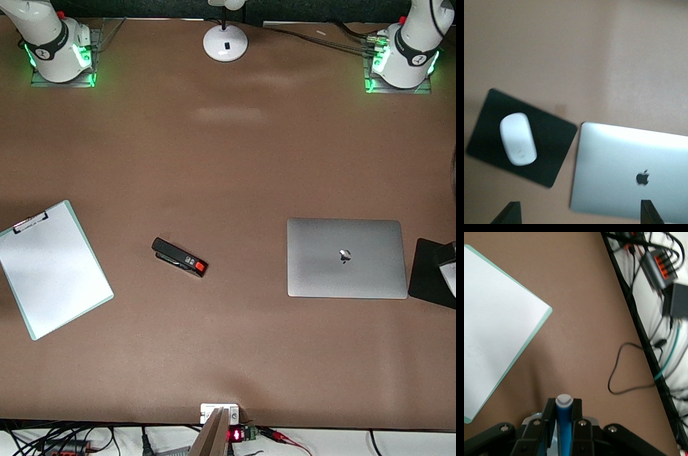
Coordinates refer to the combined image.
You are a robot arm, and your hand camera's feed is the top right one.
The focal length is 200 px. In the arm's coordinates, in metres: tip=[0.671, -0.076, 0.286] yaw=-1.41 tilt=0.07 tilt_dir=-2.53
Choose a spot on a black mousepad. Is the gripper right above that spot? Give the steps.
Black mousepad: pixel (551, 152)
Going straight down, the gripper lands at: (586, 137)
Offset right in the image ≈ -0.078 m
Offset up in the image ≈ -0.034 m
Image right, in the arm's axes = (cos(yaw), sin(yaw)) = (cos(-1.41), sin(-1.41)) = (0.160, -0.987)
Image up, in the arm's axes = (-sin(yaw), cos(yaw)) = (0.987, 0.160)
Move = offset right × image right + offset up × image up = -0.078 × (0.160, -0.987) + (-0.034) × (0.987, 0.160) = (-0.046, 0.072) m
Goal = tip + move = (0.671, -0.076) + (-0.046, 0.072) = (0.625, -0.004) m
Length of the move = √((-0.046)² + 0.072²) = 0.085 m
Lined up (within 0.02 m)? 0.085 ≥ 0.02, so no
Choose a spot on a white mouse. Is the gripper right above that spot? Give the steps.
White mouse: pixel (518, 138)
Going straight down, the gripper lands at: (586, 137)
Offset right in the image ≈ -0.141 m
Offset up in the image ≈ 0.003 m
Image right, in the arm's axes = (cos(yaw), sin(yaw)) = (cos(-1.41), sin(-1.41)) = (0.160, -0.987)
Image up, in the arm's axes = (-sin(yaw), cos(yaw)) = (0.987, 0.160)
Move = offset right × image right + offset up × image up = -0.141 × (0.160, -0.987) + 0.003 × (0.987, 0.160) = (-0.020, 0.140) m
Goal = tip + move = (0.671, -0.076) + (-0.020, 0.140) = (0.651, 0.064) m
Length of the move = √((-0.020)² + 0.140²) = 0.141 m
Lined up (within 0.02 m)? 0.141 ≥ 0.02, so no
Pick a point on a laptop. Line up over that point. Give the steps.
Laptop: pixel (641, 170)
Going straight down, the gripper lands at: (586, 137)
Offset right in the image ≈ 0.124 m
Offset up in the image ≈ -0.081 m
Image right, in the arm's axes = (cos(yaw), sin(yaw)) = (cos(-1.41), sin(-1.41)) = (0.160, -0.987)
Image up, in the arm's axes = (-sin(yaw), cos(yaw)) = (0.987, 0.160)
Move = offset right × image right + offset up × image up = 0.124 × (0.160, -0.987) + (-0.081) × (0.987, 0.160) = (-0.060, -0.135) m
Goal = tip + move = (0.671, -0.076) + (-0.060, -0.135) = (0.611, -0.211) m
Length of the move = √((-0.060)² + (-0.135)²) = 0.148 m
Lined up already (within 0.02 m)? 0.148 ≥ 0.02, so no
